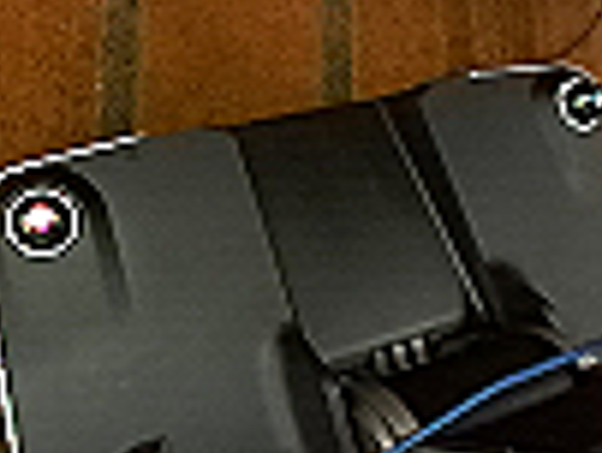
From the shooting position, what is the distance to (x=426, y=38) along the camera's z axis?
2.969 ft

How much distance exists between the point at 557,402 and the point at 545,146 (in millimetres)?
294

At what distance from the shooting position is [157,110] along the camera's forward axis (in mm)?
734

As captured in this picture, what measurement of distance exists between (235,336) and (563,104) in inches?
16.24

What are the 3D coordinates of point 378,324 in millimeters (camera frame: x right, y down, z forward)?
(67, 86, 481)

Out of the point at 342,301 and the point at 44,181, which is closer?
the point at 44,181

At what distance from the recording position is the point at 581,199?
1.857 ft

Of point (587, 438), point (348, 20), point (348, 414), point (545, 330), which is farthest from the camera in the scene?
point (348, 20)

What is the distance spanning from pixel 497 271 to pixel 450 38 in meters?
0.589

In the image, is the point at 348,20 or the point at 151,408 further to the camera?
the point at 348,20

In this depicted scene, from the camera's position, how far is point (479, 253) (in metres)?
0.508

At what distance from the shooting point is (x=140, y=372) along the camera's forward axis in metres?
0.395

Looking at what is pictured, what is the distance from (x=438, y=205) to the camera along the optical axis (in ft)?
1.764

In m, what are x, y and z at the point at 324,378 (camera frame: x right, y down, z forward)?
(0.017, 0.112, 0.399)

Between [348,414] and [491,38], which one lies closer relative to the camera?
[348,414]

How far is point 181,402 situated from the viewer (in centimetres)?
39.6

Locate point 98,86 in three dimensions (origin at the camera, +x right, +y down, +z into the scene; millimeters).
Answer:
(-279, -193, 724)

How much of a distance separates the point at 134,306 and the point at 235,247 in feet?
0.306

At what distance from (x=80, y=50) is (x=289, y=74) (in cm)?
28.2

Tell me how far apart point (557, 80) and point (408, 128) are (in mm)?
170

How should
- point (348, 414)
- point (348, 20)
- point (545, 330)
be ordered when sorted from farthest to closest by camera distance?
point (348, 20) > point (545, 330) > point (348, 414)

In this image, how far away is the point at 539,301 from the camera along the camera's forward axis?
50.8 centimetres

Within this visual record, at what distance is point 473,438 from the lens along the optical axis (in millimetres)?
342
